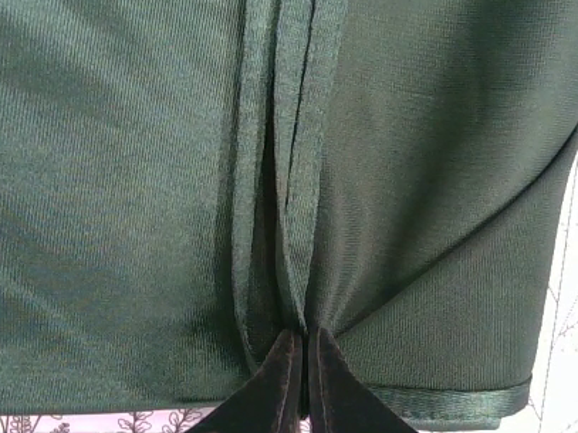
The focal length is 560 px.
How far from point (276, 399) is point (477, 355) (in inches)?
2.86

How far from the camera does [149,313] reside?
143 mm

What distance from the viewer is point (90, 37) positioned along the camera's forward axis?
13.2cm

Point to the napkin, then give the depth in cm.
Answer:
[84,165], 13.6 cm

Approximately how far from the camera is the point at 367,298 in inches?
5.76

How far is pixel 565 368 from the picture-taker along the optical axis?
6.72 inches

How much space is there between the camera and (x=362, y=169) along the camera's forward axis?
0.472 feet

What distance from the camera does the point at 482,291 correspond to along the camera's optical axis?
0.465ft

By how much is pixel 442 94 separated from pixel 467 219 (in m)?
0.032

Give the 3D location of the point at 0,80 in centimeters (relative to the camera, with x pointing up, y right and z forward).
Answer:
(3.0, -6.5, 13.0)

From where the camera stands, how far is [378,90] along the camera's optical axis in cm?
14.2

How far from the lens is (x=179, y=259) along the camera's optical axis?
142 mm

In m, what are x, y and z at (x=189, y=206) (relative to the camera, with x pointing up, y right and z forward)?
(0.002, -0.025, 0.141)

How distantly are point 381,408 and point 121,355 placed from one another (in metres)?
0.081

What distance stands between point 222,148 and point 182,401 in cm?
6.8
